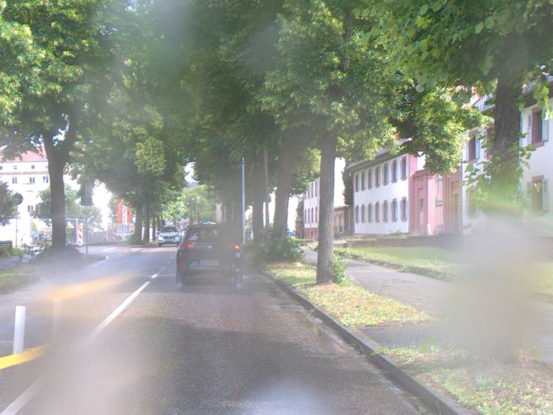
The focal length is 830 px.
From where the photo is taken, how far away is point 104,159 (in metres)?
66.2

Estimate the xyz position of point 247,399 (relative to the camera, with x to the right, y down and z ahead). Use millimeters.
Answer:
(-250, 1594, 7239)

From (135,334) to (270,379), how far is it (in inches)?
139

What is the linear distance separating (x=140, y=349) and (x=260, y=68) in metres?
17.6

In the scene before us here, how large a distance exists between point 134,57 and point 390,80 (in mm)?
19253

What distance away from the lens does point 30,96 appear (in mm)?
18780

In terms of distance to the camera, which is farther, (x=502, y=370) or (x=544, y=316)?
(x=544, y=316)

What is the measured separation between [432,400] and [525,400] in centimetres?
92

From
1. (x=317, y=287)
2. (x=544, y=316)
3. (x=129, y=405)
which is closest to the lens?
(x=129, y=405)

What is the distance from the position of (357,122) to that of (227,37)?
896 centimetres

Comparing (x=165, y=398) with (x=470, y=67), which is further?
(x=470, y=67)

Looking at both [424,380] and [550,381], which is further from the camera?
[424,380]

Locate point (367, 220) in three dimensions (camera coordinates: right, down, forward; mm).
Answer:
(8386, 1184, 78097)

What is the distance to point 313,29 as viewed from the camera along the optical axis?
18.1 metres

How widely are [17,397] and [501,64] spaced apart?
18.0 ft

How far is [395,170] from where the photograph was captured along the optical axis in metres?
67.6

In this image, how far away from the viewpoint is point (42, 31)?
1946cm

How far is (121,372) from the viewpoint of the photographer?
831cm

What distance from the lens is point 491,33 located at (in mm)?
8298

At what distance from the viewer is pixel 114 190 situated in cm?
6877

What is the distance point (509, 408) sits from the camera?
21.3 ft

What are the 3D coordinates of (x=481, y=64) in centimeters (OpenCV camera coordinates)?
(201, -133, 833)

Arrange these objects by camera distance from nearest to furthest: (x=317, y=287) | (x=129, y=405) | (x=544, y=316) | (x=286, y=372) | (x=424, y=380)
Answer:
(x=129, y=405) < (x=424, y=380) < (x=286, y=372) < (x=544, y=316) < (x=317, y=287)
